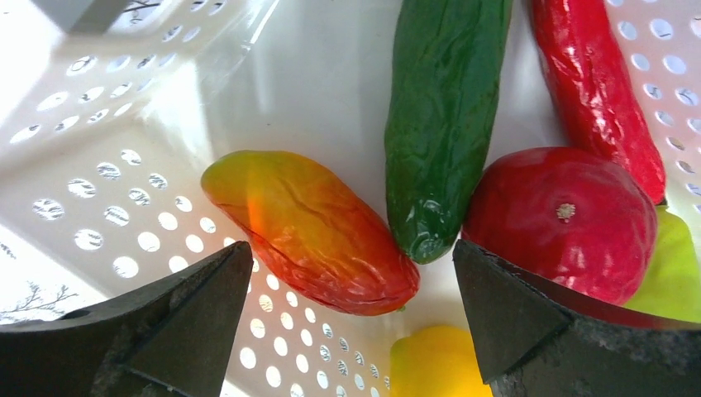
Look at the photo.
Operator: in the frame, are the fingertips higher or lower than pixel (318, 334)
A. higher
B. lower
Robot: A
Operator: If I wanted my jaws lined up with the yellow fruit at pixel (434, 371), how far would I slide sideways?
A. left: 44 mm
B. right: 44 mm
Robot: B
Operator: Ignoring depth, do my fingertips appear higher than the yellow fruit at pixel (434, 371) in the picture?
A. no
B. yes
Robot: B
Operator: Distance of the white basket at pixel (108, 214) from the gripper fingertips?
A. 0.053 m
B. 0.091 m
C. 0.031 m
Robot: B
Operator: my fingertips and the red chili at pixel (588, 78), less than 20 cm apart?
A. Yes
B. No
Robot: A
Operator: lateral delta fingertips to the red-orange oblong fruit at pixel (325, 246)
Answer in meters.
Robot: left: 0.011 m
